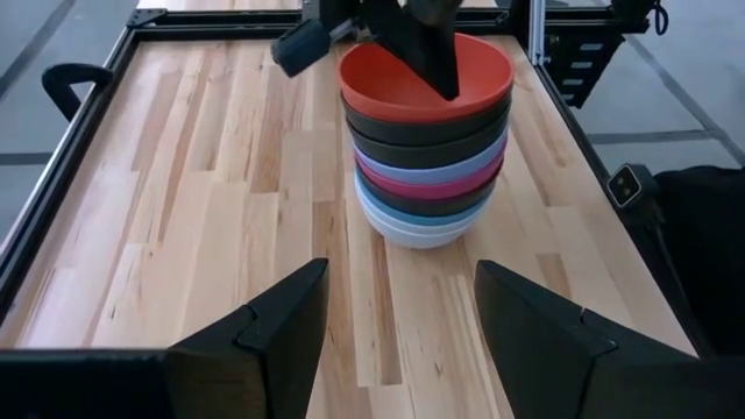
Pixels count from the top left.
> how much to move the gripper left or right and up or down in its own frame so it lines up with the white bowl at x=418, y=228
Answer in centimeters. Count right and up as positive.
+3.1, -8.3
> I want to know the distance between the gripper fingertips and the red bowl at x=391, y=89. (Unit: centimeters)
28.1
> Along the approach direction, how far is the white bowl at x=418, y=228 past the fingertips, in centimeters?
24.0
